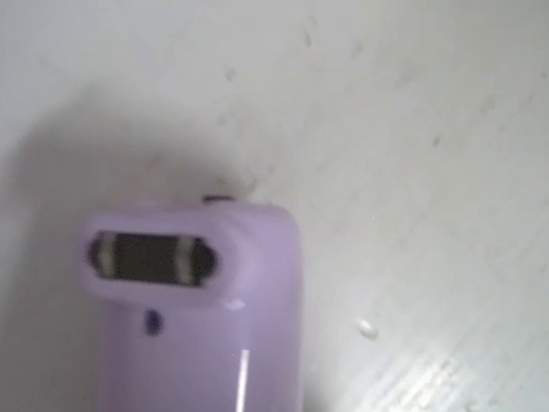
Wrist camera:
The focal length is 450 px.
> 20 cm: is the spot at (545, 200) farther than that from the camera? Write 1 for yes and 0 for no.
0
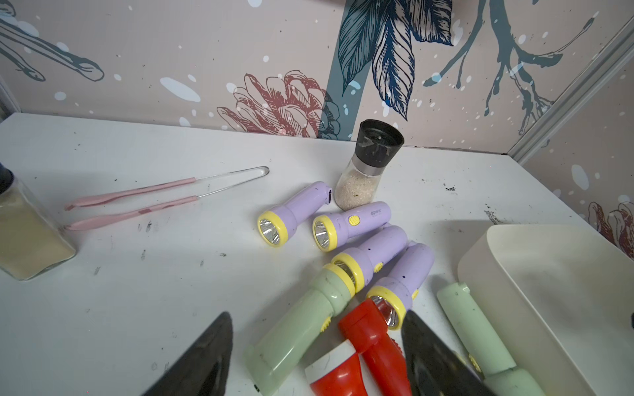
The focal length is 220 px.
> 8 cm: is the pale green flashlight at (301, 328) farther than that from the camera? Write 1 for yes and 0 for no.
1
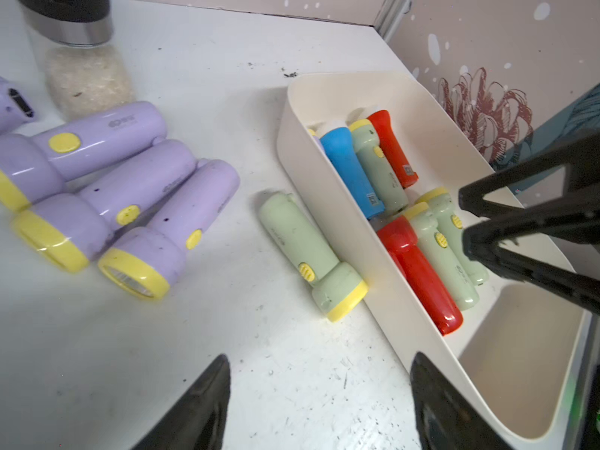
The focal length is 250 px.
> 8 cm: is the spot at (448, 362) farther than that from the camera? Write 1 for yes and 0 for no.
1
